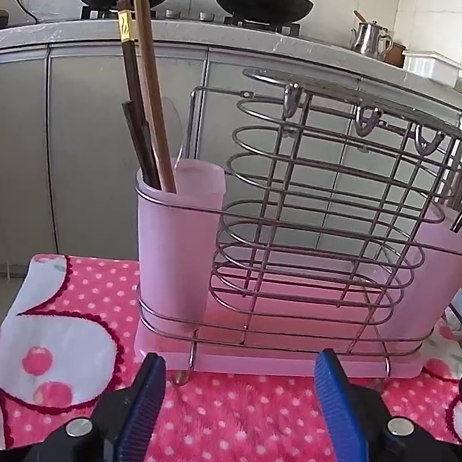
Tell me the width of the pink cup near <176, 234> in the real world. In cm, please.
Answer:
The pink cup near <176, 234>: about 5.5cm.
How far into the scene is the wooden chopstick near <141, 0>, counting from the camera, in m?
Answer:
0.127m.
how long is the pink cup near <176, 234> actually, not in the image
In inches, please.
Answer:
I make the pink cup near <176, 234> about 5.4in.
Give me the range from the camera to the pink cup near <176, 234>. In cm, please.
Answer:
Around 22.5cm.
